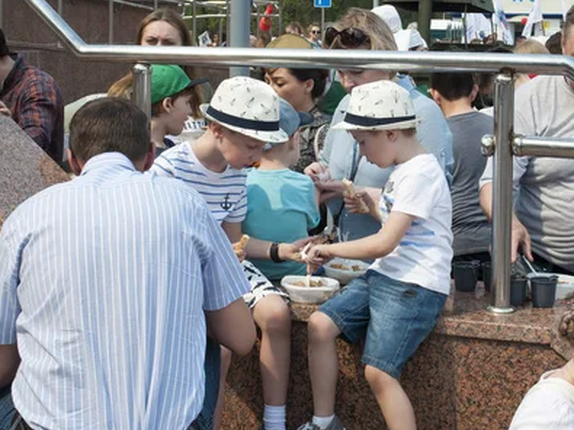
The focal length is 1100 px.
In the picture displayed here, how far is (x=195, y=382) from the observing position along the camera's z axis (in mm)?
2908

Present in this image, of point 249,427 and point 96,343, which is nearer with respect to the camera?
point 96,343

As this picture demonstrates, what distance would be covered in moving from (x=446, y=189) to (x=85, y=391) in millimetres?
1628

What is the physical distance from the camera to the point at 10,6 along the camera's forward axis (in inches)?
580

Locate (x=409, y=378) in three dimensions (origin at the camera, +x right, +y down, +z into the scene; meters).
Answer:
(0.44, 0.58, 3.93)

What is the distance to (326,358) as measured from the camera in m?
3.88

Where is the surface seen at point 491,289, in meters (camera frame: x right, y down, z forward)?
(0.73, 0.27, 3.88)

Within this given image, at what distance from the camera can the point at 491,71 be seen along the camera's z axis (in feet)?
12.3

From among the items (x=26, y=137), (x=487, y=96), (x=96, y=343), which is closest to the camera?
(x=96, y=343)

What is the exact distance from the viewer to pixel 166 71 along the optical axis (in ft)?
15.9

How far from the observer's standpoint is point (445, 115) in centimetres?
553

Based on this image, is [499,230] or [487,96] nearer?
[499,230]

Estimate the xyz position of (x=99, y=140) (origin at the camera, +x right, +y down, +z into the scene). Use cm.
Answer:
(-51, -20, 302)

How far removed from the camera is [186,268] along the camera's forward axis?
2867 mm

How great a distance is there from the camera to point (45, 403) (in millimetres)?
2794

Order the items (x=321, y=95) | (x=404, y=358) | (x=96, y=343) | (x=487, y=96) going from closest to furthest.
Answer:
1. (x=96, y=343)
2. (x=404, y=358)
3. (x=321, y=95)
4. (x=487, y=96)

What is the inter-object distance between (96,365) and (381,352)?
1.30 metres

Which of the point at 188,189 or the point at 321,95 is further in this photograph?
the point at 321,95

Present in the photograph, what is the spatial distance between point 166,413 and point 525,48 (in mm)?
5096

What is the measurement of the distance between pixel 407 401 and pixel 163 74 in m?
1.90

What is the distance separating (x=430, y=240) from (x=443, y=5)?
333 inches

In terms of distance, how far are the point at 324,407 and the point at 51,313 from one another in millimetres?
1401

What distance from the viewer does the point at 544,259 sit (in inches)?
170
